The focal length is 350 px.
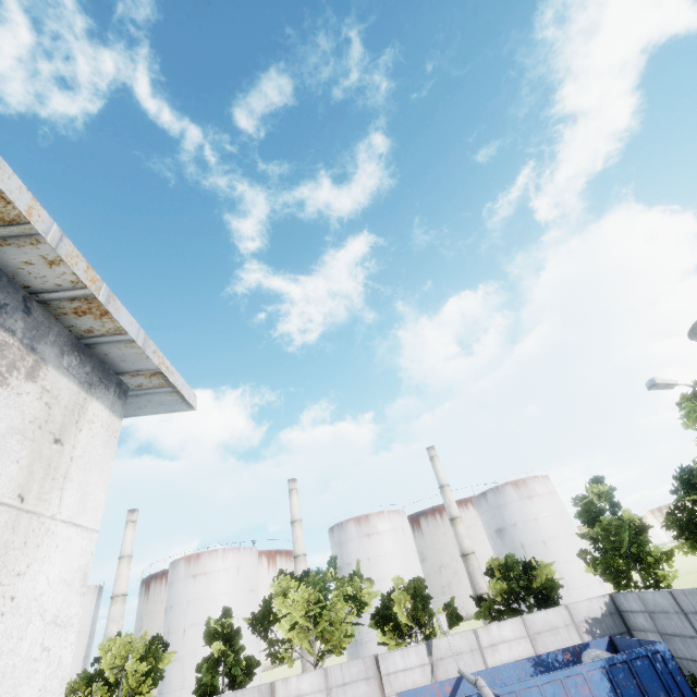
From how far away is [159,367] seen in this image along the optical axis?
320 cm

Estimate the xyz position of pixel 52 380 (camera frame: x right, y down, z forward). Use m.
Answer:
(-2.08, 0.23, 2.46)

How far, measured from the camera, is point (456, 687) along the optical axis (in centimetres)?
1761

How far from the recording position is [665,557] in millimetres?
21062

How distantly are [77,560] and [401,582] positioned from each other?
2682 centimetres

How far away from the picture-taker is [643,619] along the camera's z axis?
1955cm

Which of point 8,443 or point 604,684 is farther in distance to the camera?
point 604,684

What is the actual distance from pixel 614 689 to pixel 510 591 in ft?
33.7

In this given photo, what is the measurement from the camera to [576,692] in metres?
14.3

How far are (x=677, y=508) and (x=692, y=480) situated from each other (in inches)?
83.3

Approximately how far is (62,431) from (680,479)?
29221 mm

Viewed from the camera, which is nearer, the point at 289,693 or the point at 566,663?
the point at 566,663

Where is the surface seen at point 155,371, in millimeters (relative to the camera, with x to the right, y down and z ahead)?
(-1792, 217, 3230)

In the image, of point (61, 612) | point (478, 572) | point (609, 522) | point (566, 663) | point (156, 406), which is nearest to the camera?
point (61, 612)

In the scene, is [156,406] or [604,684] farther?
[604,684]

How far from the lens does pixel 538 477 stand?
54.7 m

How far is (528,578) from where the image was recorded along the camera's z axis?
81.5 ft

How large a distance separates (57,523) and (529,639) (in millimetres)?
27580

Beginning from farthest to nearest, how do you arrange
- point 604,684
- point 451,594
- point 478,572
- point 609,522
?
point 451,594
point 478,572
point 609,522
point 604,684

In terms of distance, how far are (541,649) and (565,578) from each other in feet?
112

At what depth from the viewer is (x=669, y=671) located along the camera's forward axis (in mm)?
14508

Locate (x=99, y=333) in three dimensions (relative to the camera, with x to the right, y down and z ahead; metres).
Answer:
(-1.97, -0.12, 2.76)

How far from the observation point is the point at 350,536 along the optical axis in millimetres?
51531
